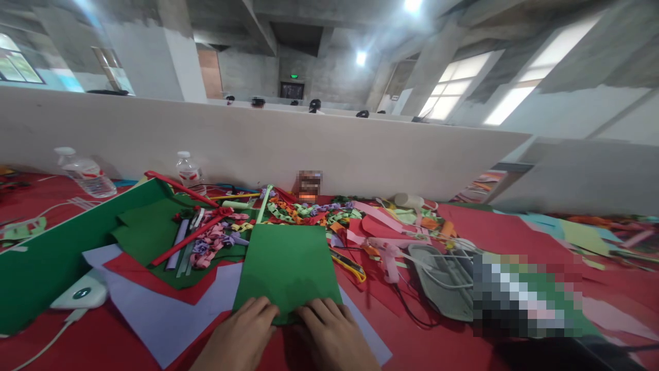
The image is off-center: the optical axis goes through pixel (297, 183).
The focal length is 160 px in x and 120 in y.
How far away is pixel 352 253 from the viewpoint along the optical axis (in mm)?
435

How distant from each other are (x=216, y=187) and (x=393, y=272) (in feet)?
2.305

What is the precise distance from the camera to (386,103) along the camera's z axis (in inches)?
197.69

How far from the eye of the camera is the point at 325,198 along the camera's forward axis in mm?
675

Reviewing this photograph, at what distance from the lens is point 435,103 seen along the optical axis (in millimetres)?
4102

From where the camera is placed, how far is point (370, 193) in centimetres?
69.4

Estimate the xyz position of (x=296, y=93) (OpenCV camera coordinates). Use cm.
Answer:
(-2.3, -415.0, 560.2)

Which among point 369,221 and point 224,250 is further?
point 369,221

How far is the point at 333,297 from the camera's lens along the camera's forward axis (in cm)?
33.4

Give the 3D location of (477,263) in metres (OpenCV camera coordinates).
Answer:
(0.639, 0.369, 0.568)

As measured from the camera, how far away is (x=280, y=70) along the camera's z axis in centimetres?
469.3

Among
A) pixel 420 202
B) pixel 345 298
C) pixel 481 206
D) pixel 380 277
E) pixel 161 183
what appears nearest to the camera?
pixel 345 298

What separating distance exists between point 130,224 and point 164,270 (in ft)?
0.588

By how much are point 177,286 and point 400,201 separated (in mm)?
767

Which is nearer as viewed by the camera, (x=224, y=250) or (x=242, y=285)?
(x=242, y=285)

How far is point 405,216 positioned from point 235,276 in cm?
61.0

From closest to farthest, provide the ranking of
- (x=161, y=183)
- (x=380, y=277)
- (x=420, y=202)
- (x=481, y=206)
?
1. (x=380, y=277)
2. (x=161, y=183)
3. (x=420, y=202)
4. (x=481, y=206)

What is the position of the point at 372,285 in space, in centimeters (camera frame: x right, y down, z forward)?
(17.0, 30.3, 36.3)

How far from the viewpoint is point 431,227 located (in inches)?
21.54

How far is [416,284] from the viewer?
0.371 meters

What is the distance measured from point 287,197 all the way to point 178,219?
0.342 meters

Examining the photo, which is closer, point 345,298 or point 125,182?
point 345,298

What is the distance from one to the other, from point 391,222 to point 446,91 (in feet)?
18.754
